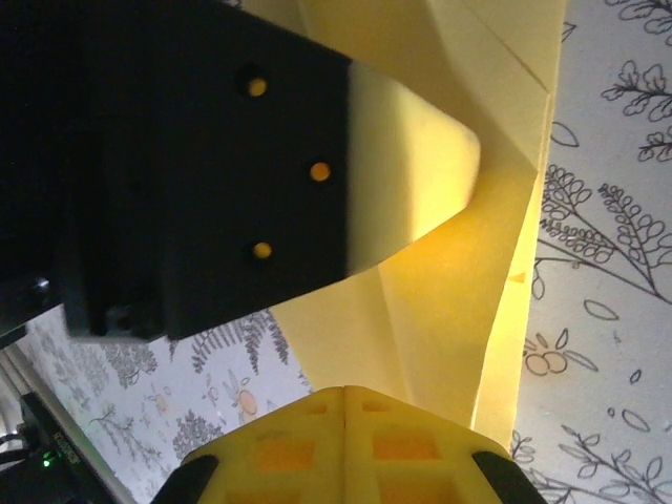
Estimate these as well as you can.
As for the surface at (642,154) and the paper plane located at (442,273), the farther away is the paper plane located at (442,273).
When the black housing located at (189,167) and the surface at (395,296) are compared by distance to the camera, the closer is the black housing located at (189,167).
The distance from the paper plane located at (442,273) to the black housing located at (189,167) is 65 millimetres.
By my estimate, the surface at (131,188) is 70 millimetres from the camera.
Looking through the camera, the surface at (324,63) is about 63 millimetres away.
The surface at (62,250) has a depth from the camera of 72 millimetres.
